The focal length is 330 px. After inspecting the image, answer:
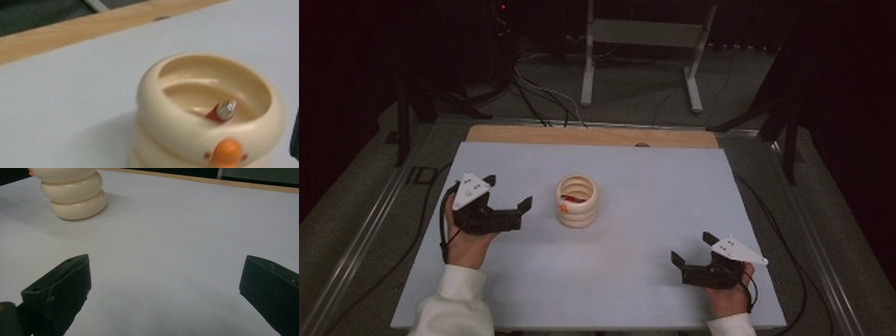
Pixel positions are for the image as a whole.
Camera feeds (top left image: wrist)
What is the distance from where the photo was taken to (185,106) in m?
0.307

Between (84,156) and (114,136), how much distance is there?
3.8cm

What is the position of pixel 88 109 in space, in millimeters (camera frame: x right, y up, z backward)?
(-66, -28, -350)

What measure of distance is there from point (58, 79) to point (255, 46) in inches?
11.13

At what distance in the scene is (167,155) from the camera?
22.7 centimetres

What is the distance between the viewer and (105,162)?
0.985 ft

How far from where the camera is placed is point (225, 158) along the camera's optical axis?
20.7 centimetres

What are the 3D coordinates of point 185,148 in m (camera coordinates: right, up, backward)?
(0.022, -0.041, -0.213)

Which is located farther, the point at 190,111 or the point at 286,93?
the point at 286,93

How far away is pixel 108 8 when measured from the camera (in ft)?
6.247

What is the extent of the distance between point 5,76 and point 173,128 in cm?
25.0

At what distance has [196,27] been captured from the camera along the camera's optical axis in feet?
1.694

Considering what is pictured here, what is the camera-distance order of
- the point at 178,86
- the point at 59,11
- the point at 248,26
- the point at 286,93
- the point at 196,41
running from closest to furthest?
the point at 178,86 < the point at 286,93 < the point at 196,41 < the point at 248,26 < the point at 59,11

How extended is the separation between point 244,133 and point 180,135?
3.9cm

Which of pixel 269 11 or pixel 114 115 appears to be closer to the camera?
pixel 114 115

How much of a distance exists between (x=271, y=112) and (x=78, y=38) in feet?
1.112

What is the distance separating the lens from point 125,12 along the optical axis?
1.888ft

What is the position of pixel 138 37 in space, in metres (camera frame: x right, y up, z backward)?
(-0.017, 0.068, -0.478)

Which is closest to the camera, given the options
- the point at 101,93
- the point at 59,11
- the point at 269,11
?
the point at 101,93

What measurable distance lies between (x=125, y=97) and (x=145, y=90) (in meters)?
0.140

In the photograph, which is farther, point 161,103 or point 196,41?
point 196,41

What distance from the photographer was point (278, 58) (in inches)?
18.70

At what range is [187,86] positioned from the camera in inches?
11.49
